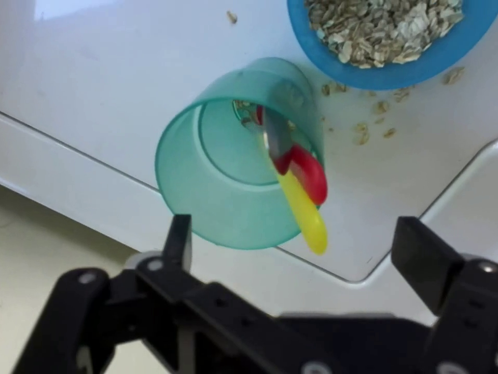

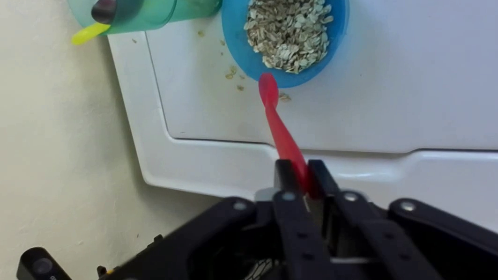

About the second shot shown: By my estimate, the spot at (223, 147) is 17.6 in from the camera.
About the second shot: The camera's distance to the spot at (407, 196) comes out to 13.3 in.
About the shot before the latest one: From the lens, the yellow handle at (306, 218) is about 6.9 in away.
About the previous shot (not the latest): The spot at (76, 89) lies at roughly 13.3 in from the camera.
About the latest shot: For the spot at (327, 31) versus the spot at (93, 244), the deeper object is the spot at (93, 244).
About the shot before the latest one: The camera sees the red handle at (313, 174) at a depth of 6.9 in.
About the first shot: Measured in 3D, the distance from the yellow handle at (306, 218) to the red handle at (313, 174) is 0.8 in.
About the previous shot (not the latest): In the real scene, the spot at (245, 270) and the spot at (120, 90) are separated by 8.6 in, point to point.
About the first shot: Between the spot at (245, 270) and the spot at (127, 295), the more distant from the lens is the spot at (245, 270).
